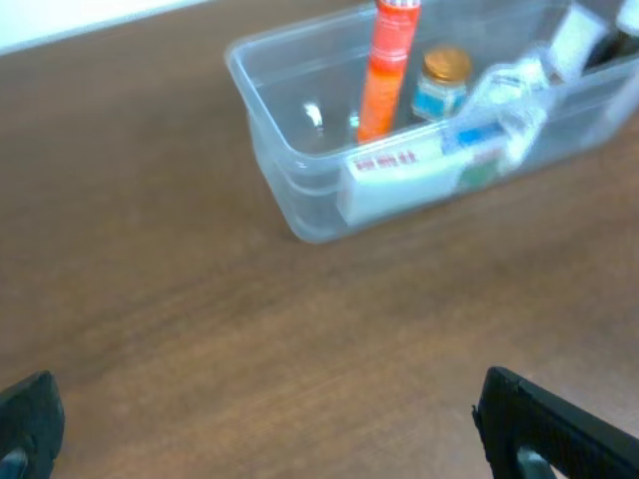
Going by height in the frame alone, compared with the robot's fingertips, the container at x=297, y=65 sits higher.
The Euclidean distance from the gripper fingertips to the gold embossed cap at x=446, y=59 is 0.361 m.
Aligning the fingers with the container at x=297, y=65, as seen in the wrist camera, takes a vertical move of 0.047 m up.
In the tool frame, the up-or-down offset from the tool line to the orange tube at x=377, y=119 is 0.006 m up.
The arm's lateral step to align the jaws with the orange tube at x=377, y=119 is 0.084 m right.
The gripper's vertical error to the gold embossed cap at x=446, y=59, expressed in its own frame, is 0.050 m up.
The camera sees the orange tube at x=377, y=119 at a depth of 0.351 m.
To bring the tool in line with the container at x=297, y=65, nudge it right.
